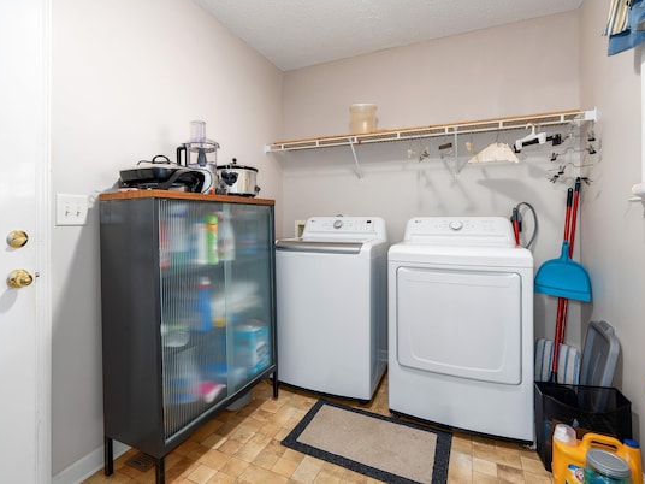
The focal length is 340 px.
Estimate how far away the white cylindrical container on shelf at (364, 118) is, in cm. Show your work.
Edge pixels: (363, 103), (363, 134)
Real span ~ 23.0 cm
Span in pixels = 134 - 103 = 31 px
Depth = focal length * real span / span in pixels = 340 * 23.0 / 31 = 252.3 cm
